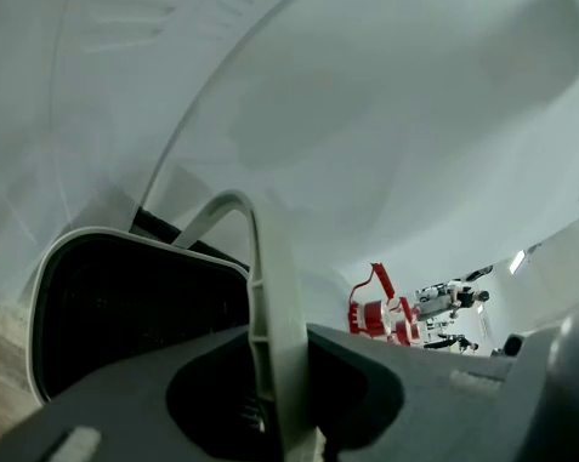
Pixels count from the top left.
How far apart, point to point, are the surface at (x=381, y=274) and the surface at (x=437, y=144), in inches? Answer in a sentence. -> The straight-line distance between the surface at (x=381, y=274) and the surface at (x=437, y=144) is 9.9in.
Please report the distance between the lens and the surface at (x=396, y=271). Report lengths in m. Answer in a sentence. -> Seen from the camera, the surface at (x=396, y=271) lies at a depth of 0.578m.
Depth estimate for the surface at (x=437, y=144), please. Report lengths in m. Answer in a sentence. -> Along the camera's viewing axis, the surface at (x=437, y=144) is 0.241m out.
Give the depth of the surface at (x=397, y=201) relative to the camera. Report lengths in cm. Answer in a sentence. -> The surface at (x=397, y=201) has a depth from the camera of 34.6cm.
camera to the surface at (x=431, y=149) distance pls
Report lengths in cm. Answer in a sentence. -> The surface at (x=431, y=149) sits 25.0cm from the camera.
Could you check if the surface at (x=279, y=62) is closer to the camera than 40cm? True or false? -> true
